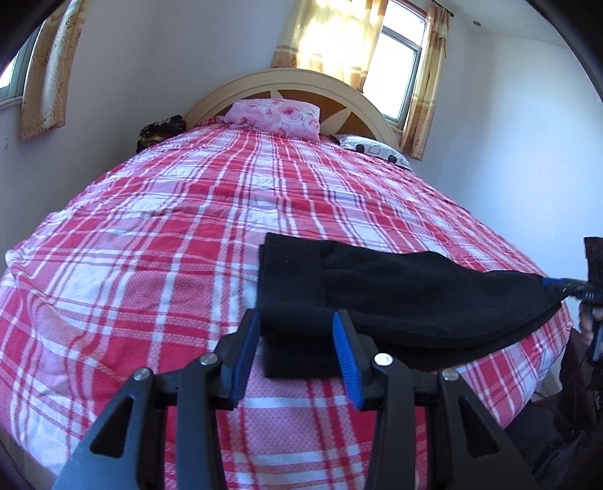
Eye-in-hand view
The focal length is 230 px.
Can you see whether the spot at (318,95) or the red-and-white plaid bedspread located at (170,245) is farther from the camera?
spot at (318,95)
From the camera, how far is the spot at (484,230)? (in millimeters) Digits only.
760
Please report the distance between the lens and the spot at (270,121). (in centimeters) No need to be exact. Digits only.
113
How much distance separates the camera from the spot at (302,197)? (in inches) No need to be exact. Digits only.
16
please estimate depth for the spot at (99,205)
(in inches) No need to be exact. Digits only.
10
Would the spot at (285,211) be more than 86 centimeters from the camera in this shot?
No.
